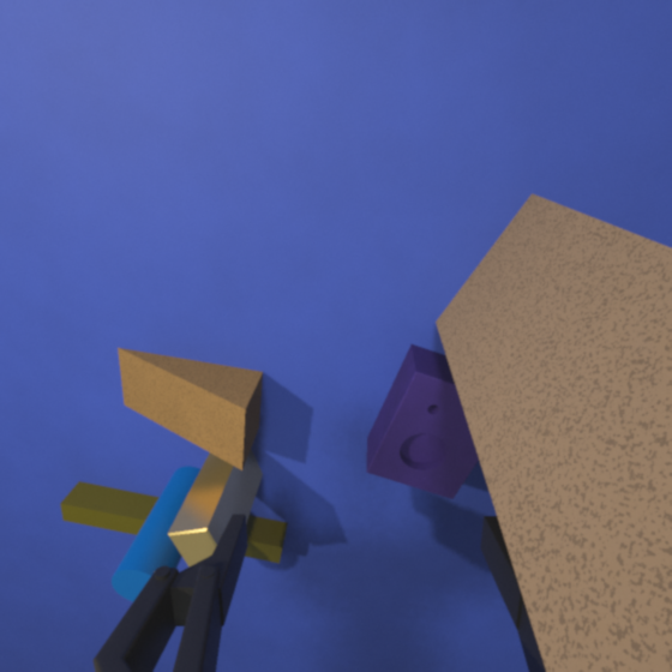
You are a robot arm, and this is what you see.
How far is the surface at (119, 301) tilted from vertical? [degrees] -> 90
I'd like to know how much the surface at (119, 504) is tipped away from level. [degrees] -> 90
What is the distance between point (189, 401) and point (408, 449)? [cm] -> 12.6
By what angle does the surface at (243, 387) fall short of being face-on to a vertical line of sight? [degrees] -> 90
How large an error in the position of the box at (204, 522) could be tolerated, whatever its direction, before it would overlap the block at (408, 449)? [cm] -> 7.7
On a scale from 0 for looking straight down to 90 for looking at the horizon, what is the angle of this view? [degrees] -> 27
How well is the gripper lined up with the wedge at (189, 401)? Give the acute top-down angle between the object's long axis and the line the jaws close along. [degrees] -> 8
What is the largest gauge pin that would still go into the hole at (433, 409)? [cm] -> 0.6
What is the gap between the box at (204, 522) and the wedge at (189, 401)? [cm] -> 0.9
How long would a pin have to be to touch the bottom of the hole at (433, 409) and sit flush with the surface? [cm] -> 0.6
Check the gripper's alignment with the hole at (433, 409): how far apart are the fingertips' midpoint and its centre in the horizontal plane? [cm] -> 3.9
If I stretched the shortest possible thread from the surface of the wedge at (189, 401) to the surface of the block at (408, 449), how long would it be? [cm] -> 6.9
